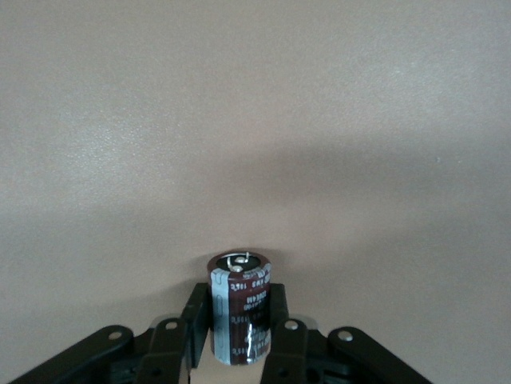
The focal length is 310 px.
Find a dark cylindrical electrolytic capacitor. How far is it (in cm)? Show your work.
Location: (238, 274)
Endpoints: (239, 251), (239, 364)
Size in pixels = 364 − 251 = 113 px
True size ≈ 5.3 cm
Depth = focal length × true size ÷ size in pixels = 310 × 5.3 ÷ 113 = 14.5 cm
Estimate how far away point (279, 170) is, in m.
0.165
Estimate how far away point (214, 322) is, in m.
0.146
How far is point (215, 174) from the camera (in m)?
0.164
